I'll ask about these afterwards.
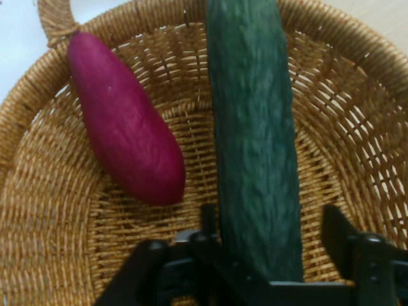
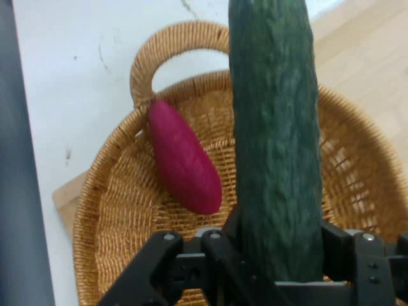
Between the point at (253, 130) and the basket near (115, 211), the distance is 25.2 centimetres.
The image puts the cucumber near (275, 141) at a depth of 13.6 centimetres.
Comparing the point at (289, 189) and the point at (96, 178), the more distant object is the point at (96, 178).
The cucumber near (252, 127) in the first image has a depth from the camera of 16.8 centimetres.
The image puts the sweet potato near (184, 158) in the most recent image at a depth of 33.0 centimetres.
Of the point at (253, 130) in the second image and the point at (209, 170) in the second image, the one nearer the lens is the point at (253, 130) in the second image.
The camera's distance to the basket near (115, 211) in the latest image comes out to 36.2 centimetres.
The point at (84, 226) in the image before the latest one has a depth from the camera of 26.7 centimetres.
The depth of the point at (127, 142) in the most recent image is 34.8 centimetres.
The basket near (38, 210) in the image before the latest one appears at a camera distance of 25.6 centimetres.
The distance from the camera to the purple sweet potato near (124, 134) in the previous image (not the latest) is 22.1 centimetres.
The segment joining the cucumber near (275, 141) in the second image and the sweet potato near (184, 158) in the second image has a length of 19.8 centimetres.
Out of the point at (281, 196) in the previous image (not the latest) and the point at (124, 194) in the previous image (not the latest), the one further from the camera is the point at (124, 194) in the previous image (not the latest).
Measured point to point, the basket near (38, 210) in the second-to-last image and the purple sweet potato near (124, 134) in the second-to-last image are 8.7 centimetres apart.
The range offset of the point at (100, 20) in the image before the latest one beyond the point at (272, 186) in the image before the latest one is 5.8 centimetres.
